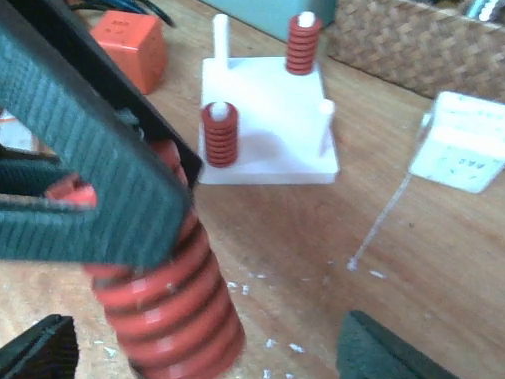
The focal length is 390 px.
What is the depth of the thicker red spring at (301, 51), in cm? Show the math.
Physical size ≈ 4.7 cm
Opposite edges: (298, 74), (305, 27)
Size in pixels = √((305 − 298)² + (74 − 27)²) = 48 px
Depth = focal length × physical size / size in pixels = 390 × 4.7 / 48 = 38.2 cm
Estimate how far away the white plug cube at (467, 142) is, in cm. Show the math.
Physical size ≈ 7.2 cm
Opposite edges: (455, 187), (480, 99)
Size in pixels = √((480 − 455)² + (187 − 99)²) = 91 px
Depth = focal length × physical size / size in pixels = 390 × 7.2 / 91 = 30.9 cm
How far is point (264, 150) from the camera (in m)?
0.346
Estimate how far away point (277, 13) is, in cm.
42.3
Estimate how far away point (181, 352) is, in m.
0.081
